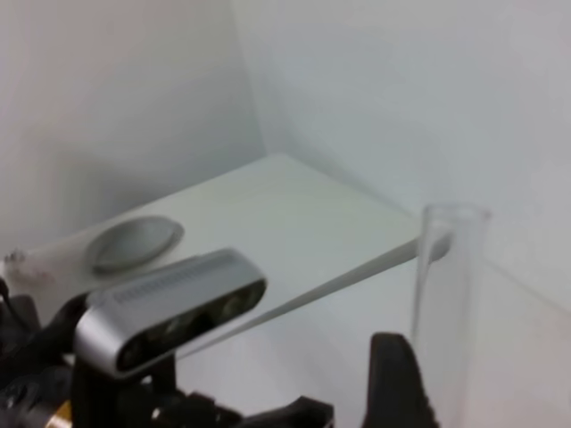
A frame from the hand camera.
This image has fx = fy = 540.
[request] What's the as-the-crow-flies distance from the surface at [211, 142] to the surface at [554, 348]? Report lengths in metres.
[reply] 1.029 metres
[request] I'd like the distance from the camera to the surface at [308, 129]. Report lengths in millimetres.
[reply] About 1176 millimetres from the camera.
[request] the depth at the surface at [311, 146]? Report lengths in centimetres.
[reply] It's about 119.1 centimetres away.
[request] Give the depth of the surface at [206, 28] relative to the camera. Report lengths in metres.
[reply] Its depth is about 1.318 metres.
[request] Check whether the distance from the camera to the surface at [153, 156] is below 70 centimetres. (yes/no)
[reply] No
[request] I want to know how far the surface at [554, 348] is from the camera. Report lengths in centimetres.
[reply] The camera is 59.9 centimetres from the surface at [554, 348].
